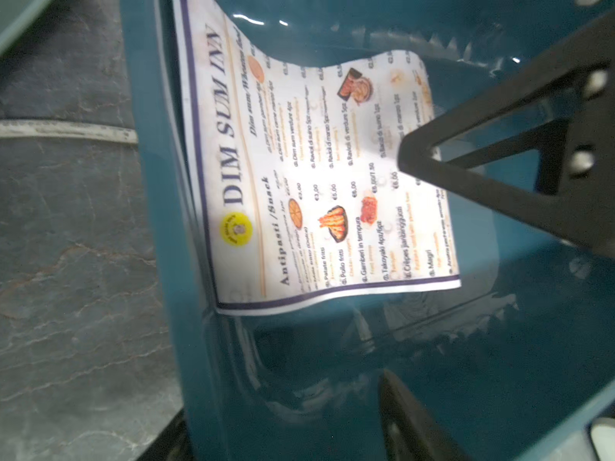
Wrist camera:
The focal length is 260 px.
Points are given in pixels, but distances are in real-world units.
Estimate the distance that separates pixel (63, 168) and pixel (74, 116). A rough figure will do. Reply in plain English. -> About 3 cm apart.
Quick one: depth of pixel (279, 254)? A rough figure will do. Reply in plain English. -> Looks like 12 cm.
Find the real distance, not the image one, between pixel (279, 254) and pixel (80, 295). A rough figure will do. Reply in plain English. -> Close to 9 cm.
